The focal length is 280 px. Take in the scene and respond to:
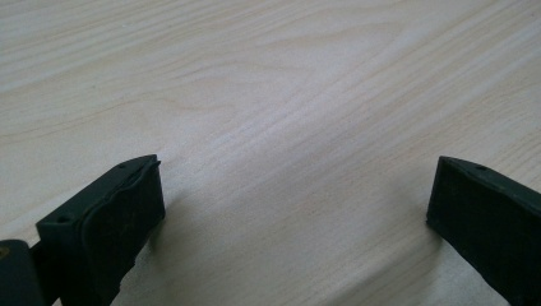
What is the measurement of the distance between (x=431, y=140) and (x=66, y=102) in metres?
0.152

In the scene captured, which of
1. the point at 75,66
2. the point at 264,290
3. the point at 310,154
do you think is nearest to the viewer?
the point at 264,290

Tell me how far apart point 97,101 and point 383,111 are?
0.121 metres

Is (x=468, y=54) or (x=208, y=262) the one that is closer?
(x=208, y=262)

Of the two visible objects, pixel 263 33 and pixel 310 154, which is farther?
pixel 263 33

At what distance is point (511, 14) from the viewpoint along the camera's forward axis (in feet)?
0.465

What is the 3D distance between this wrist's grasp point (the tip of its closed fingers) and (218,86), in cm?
4.9

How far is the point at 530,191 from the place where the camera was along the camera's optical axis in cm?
6.1

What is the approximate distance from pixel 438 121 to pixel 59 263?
0.427 feet

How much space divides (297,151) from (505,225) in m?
0.064

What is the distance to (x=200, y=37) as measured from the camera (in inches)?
5.31

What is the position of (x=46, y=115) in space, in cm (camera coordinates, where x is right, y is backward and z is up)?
(-9.3, -11.5, 1.6)

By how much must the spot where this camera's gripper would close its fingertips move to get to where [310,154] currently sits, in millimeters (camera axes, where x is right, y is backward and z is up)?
(5, 7, 6)

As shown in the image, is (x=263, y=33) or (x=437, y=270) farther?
(x=263, y=33)

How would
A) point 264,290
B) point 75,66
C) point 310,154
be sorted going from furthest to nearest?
point 75,66, point 310,154, point 264,290

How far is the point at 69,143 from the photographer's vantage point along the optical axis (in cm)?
10.9

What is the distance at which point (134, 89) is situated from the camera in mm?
121

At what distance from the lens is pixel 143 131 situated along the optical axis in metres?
0.111

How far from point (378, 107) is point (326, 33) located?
4.8cm

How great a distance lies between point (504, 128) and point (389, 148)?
5.0 centimetres

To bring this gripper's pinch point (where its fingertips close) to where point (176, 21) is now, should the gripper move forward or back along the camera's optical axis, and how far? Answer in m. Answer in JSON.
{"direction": "forward", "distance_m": 0.028}

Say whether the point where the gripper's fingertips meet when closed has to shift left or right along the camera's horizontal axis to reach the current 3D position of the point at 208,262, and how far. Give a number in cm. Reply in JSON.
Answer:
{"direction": "left", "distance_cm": 3.0}

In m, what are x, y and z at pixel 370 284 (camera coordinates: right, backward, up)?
(0.032, -0.086, -0.041)

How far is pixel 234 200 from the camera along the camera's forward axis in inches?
3.86

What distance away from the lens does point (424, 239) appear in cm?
9.2

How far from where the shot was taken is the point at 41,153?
10.7 cm

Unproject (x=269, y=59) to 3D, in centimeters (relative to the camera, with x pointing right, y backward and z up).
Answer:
(0.0, -12.8, 4.3)
